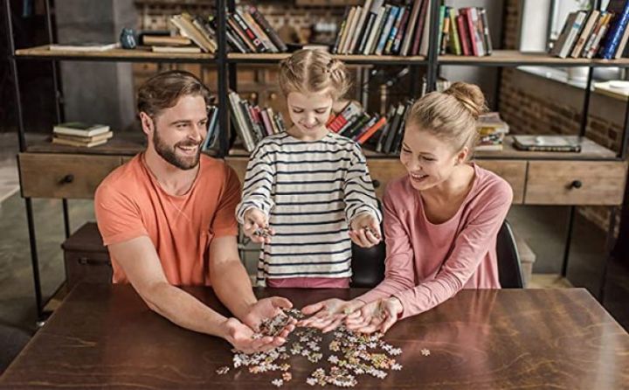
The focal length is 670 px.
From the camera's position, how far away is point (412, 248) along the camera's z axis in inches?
76.2

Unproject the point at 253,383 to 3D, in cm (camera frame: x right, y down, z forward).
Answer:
(-13, 39, 138)

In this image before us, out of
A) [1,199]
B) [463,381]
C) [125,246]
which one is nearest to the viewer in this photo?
[463,381]

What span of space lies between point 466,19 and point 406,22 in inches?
10.2

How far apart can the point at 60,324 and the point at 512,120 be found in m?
5.33

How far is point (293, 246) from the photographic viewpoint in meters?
2.01

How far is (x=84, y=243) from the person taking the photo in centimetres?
304

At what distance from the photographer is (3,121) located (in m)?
7.47

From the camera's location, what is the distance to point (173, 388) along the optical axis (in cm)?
136

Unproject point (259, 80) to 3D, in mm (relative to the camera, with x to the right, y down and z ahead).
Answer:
(-559, -1149, 6727)

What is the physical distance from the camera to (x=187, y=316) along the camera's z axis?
5.28ft

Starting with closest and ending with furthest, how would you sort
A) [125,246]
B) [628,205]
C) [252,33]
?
[125,246] < [252,33] < [628,205]

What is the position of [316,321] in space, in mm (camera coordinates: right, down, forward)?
(5, 301, 1593)

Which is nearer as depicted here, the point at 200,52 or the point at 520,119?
the point at 200,52

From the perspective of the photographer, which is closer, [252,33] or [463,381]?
[463,381]

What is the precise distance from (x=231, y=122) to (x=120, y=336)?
1719 millimetres

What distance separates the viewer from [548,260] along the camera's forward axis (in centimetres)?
414

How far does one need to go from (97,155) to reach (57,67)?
4291 millimetres

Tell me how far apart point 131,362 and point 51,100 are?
668 cm

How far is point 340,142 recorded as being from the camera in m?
1.99

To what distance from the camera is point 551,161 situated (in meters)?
3.02

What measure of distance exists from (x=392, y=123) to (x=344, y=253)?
112 cm

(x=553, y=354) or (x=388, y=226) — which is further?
(x=388, y=226)
